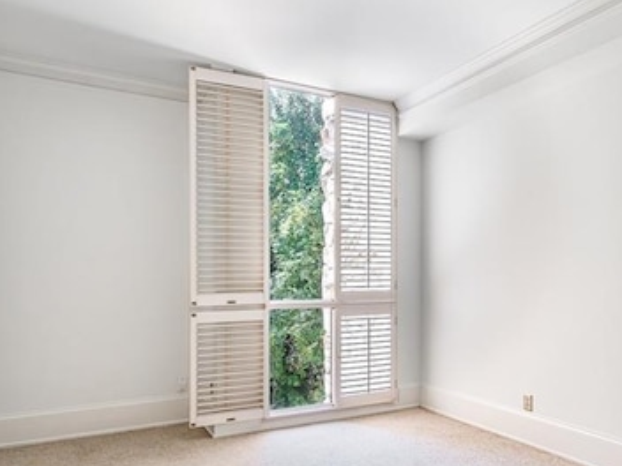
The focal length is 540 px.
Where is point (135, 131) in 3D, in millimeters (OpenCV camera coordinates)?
(-1366, -782, 4522)

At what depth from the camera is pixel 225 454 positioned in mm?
3651

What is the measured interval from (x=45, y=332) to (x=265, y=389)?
5.45 ft

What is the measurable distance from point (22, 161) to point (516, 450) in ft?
13.3

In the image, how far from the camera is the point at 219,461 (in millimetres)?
3508

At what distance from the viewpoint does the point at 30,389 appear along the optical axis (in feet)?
13.2

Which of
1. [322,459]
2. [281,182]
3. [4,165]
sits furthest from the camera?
[281,182]

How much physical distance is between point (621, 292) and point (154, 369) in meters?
3.49

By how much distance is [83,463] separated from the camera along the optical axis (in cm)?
353

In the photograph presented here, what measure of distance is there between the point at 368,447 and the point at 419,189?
2.44m

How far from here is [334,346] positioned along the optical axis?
4502mm

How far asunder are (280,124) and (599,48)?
3908mm

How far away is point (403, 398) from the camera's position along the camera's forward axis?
4.79 meters

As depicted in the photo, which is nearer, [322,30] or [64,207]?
[322,30]

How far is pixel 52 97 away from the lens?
168 inches

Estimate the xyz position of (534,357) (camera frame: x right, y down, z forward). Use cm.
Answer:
(160, 89, 368)

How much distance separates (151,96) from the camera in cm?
457

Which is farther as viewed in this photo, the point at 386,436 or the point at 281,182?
the point at 281,182

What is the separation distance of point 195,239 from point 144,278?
71cm

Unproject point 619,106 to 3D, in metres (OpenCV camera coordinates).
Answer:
(1.88, -0.77, 3.22)

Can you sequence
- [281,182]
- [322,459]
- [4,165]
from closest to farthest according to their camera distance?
[322,459] < [4,165] < [281,182]

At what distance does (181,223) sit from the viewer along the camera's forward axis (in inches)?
182
